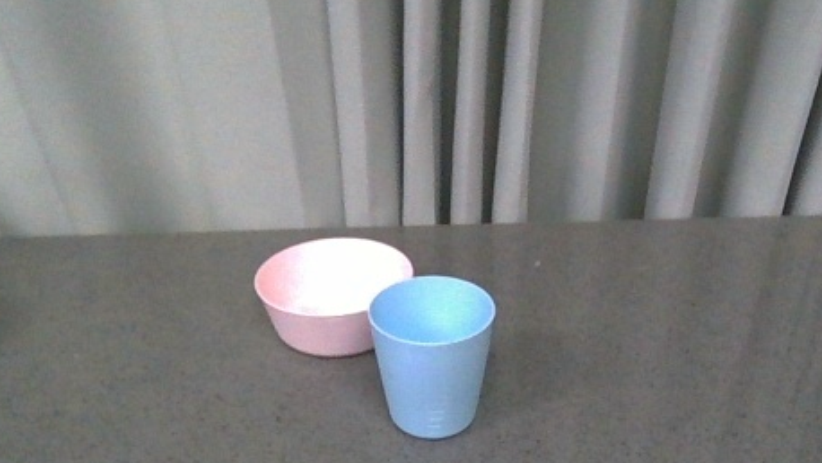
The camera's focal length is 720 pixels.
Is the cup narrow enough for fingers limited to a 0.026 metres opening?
No.
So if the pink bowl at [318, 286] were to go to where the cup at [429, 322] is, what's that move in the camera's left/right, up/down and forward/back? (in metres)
right: 0.091 / down: 0.032 / back: 0.115
